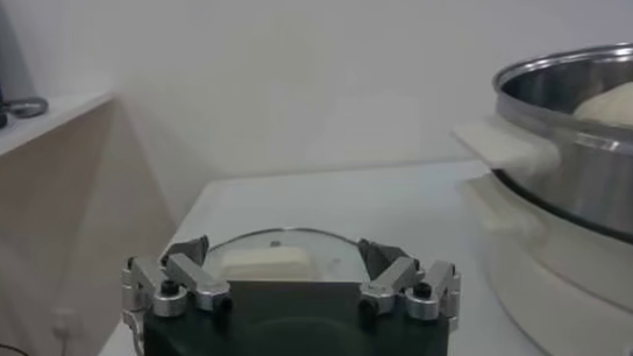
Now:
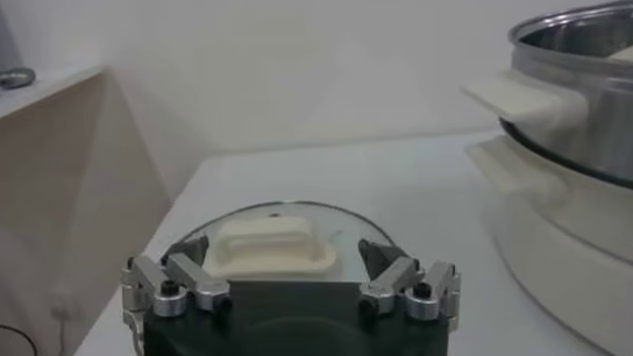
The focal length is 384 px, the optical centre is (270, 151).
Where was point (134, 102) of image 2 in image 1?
[140, 129]
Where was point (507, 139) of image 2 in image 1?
[493, 178]
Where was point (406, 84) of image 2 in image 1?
[403, 114]
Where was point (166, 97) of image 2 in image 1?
[172, 123]
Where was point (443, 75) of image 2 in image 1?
[438, 105]
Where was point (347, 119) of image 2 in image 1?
[346, 146]
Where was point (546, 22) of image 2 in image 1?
[527, 67]
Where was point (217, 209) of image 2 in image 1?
[219, 236]
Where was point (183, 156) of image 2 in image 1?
[187, 180]
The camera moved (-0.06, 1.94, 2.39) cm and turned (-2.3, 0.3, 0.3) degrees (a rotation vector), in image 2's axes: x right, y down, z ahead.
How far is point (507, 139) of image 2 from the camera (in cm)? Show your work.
In image 1: (493, 178)
Lens distortion: small
Without the rotation = (493, 178) rotated by (2.3, -0.3, -0.3) degrees = (490, 161)
Shift in y = 161 − 139 = 22 px
Pixels from centre = 161 − 151 = 10 px
Depth = (focal length × move down − pixels from centre × move ahead) ÷ shift = (384 × 1.94 − 10 × 2.39) ÷ 22 = (744.96 − 23.9) ÷ 22 = 721.06 ÷ 22 = 32.8 cm
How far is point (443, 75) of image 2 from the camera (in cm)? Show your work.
In image 1: (438, 105)
Lens distortion: small
Without the rotation = (438, 105) rotated by (2.3, -0.3, -0.3) degrees = (436, 89)
Shift in y = 89 − 75 = 14 px
Pixels from centre = 89 − 151 = -62 px
Depth = (focal length × move down − pixels from centre × move ahead) ÷ shift = (384 × 1.94 − (-62) × 2.39) ÷ 14 = (744.96 − (-148.18)) ÷ 14 = 893.14 ÷ 14 = 63.8 cm
